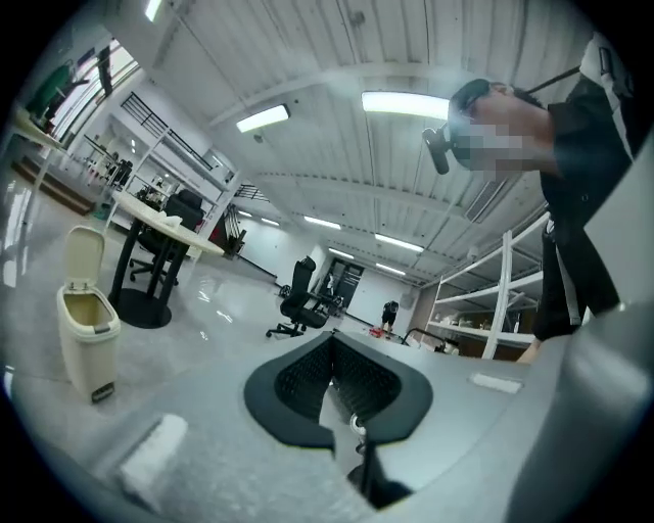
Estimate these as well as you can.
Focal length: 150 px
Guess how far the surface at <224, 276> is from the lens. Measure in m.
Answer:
3.345 m
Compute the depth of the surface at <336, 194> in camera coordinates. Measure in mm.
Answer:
3469 mm
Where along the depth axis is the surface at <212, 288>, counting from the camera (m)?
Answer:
2.175 m
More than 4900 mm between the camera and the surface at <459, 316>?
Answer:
no
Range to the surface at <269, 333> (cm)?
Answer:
169.6 cm
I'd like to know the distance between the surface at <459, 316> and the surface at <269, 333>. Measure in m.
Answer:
3.014 m
